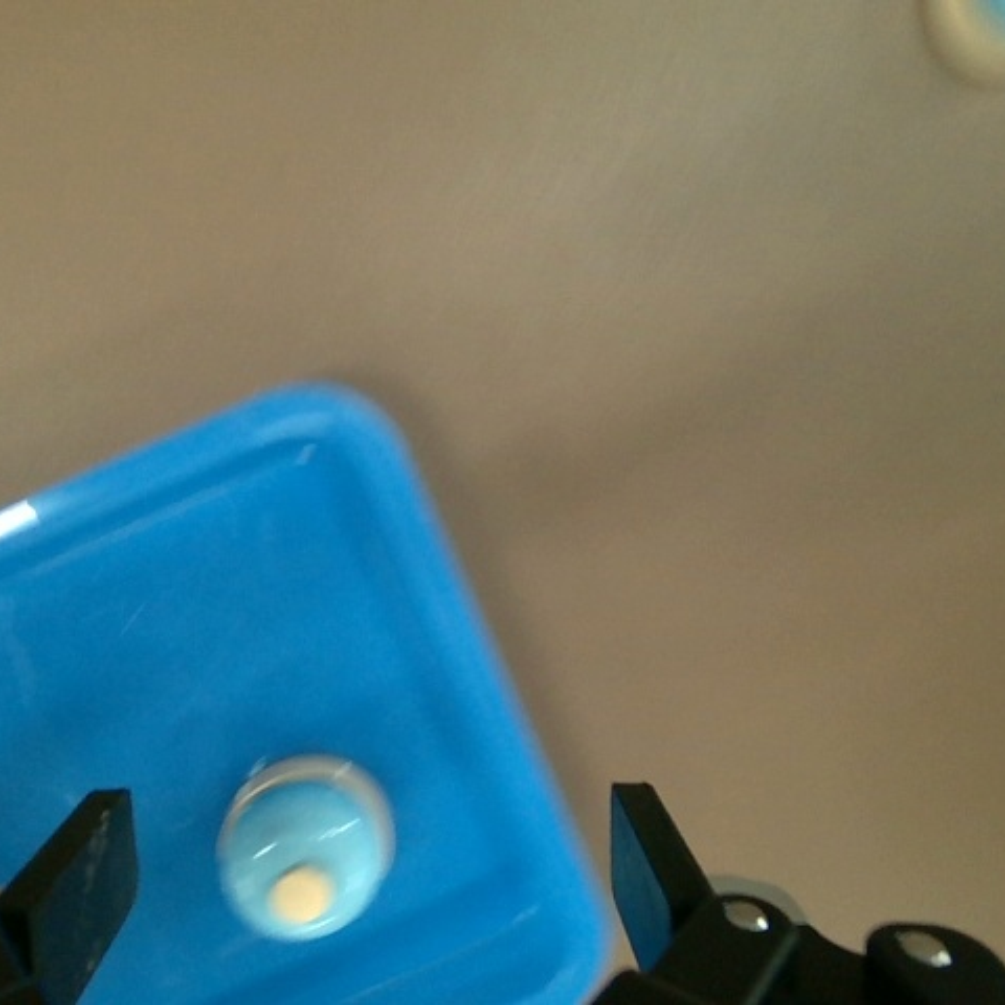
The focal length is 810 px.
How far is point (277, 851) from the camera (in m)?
0.290
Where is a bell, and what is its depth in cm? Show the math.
Position in the image: (304, 846)
Edge pixels: (216, 849), (394, 849)
Apparent size = 394 - 216 = 178 px
True size ≈ 6.7 cm
Depth = focal length · true size / apparent size = 810 · 6.7 / 178 = 30.5 cm
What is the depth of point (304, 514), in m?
0.307
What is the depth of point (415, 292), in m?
0.304
